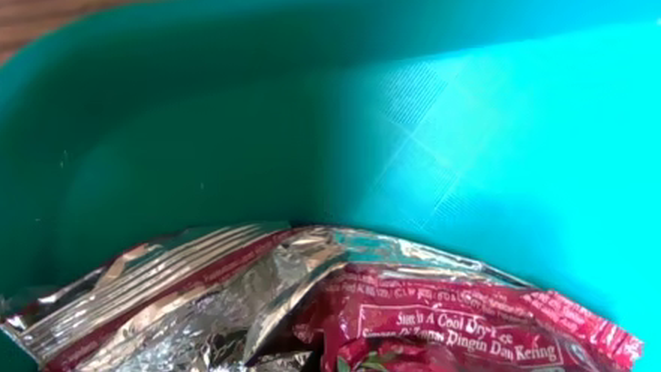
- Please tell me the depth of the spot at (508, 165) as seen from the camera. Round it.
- 10 centimetres
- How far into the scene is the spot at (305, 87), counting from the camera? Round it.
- 9 centimetres
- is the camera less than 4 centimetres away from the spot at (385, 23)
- no
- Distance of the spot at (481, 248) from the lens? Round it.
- 10 centimetres
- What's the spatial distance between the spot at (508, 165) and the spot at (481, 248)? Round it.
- 2 centimetres
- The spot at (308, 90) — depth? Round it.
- 9 centimetres
